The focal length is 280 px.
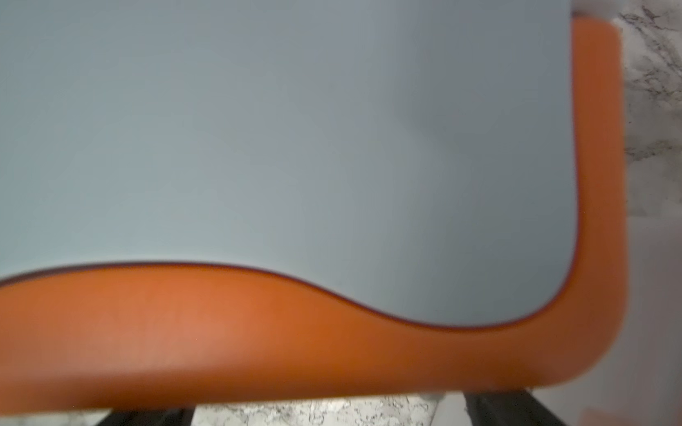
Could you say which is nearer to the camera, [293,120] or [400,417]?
[293,120]

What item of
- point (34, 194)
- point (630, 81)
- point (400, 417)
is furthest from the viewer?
point (630, 81)

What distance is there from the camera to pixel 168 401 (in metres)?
0.055

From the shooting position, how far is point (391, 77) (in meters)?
0.053

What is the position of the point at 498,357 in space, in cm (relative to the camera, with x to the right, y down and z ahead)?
(3.5, 3.0, 6.2)

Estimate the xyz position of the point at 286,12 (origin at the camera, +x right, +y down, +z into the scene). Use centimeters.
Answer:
(-1.0, -3.5, 5.0)

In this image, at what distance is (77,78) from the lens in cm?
4.7

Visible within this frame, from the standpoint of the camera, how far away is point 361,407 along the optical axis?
0.216 m

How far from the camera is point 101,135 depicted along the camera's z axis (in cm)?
4.7

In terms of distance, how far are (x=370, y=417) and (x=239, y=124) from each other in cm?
23.8

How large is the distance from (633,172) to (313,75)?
1.049 ft

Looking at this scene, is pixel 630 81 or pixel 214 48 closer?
pixel 214 48

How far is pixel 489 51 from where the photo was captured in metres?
0.059

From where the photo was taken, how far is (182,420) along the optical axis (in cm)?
8.0

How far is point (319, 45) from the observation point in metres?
0.051

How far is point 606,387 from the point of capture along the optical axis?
9.31 inches

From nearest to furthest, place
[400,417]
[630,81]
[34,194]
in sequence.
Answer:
[34,194]
[400,417]
[630,81]

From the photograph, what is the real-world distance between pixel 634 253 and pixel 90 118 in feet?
1.170

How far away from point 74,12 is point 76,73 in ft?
0.037

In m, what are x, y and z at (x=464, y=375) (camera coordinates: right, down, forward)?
(0.027, 0.033, 0.062)

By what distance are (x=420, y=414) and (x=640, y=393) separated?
0.614 feet

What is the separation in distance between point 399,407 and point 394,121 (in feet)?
0.762

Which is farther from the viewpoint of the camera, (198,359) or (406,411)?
(406,411)
